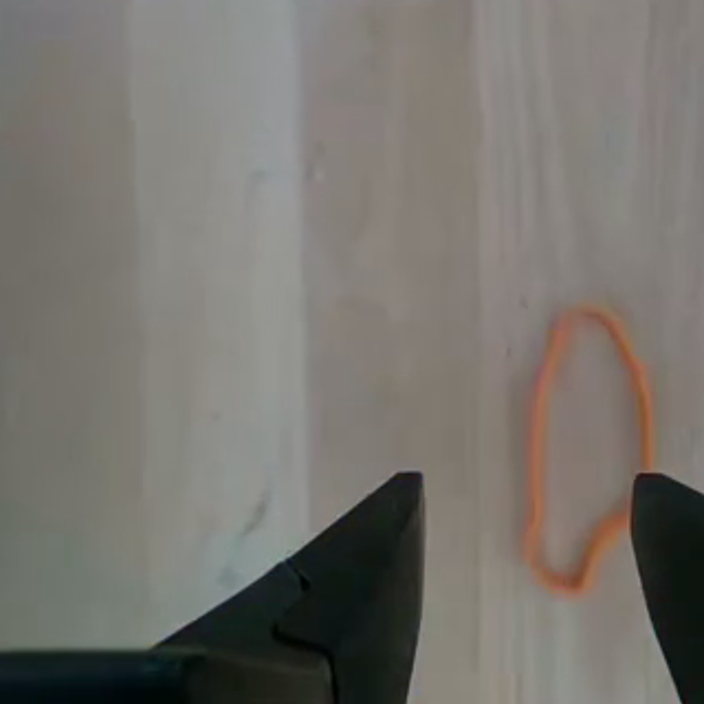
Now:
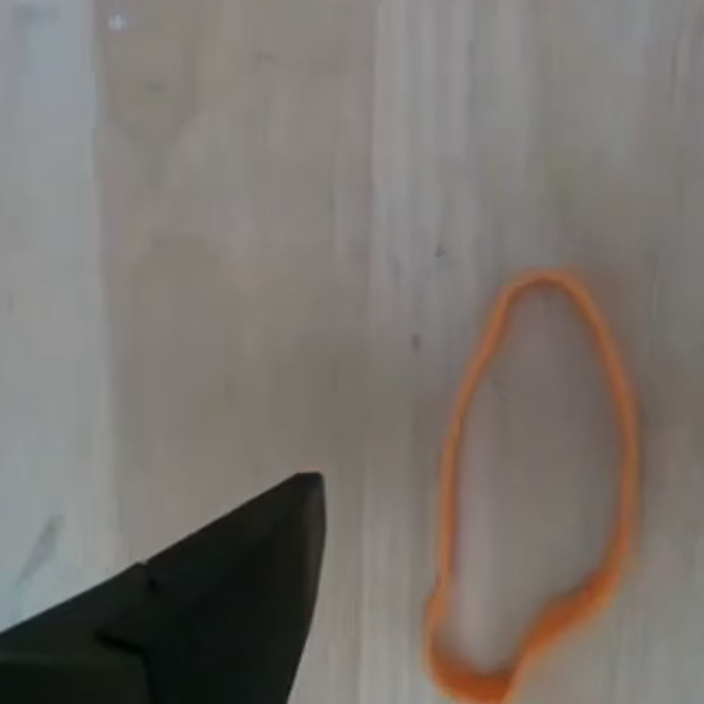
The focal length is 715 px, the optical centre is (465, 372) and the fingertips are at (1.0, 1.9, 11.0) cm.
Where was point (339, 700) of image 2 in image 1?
[468, 597]
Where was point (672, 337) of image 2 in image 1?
[664, 344]
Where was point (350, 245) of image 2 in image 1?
[467, 301]
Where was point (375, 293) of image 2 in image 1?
[483, 328]
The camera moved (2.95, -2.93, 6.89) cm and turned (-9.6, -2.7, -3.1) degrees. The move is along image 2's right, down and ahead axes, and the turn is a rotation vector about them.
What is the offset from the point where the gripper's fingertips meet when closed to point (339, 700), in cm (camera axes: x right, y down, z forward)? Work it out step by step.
In image 1: (468, 597)
Lens distortion: small
Corrected for the turn = (468, 597) rotated by (9.6, 2.7, 3.1) degrees = (492, 472)
Disparity in y = 472 - 700 = -228 px
Pixels from centre = 472 - 372 = 100 px
Depth = (focal length * move down - pixels from centre * move ahead) / disparity = (715 * (-2.93) - 100 * 6.89) / (-228) = (-2094.95 - 689) / (-228) = -2783.95 / (-228) = 12.2 cm
Right of the camera = (x - centre x) * depth / focal length = (339 - 465) * 12.2 / 715 = -2.1 cm
Down from the camera = (y - centre y) * depth / focal length = (700 - 372) * 12.2 / 715 = 5.6 cm
From the fingertips = (right, down, depth) - fingertips = (-2.1, 5.6, 12.2) - (1.0, 1.9, 11.0) = (-3.1, 3.7, 1.2) cm
Between the fingers? no
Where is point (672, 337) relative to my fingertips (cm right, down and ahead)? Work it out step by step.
In image 1: (664, 344)
Lens distortion: small
Corrected for the turn = (664, 344) rotated by (9.6, 2.7, 3.1) degrees = (710, 233)
Disparity in y = 233 - 337 = -104 px
Pixels from centre = 233 - 372 = -139 px
Depth = (focal length * move down - pixels from centre * move ahead) / disparity = (715 * (-2.93) - (-139) * 6.89) / (-104) = (-2094.95 - (-957.71)) / (-104) = -1137.24 / (-104) = 10.9 cm
Right of the camera = (x - centre x) * depth / focal length = (672 - 465) * 10.9 / 715 = 3.2 cm
Down from the camera = (y - centre y) * depth / focal length = (337 - 372) * 10.9 / 715 = -0.5 cm
From the fingertips = (right, down, depth) - fingertips = (3.2, -0.5, 10.9) - (1.0, 1.9, 11.0) = (2.2, -2.4, -0.1) cm
Between the fingers? no
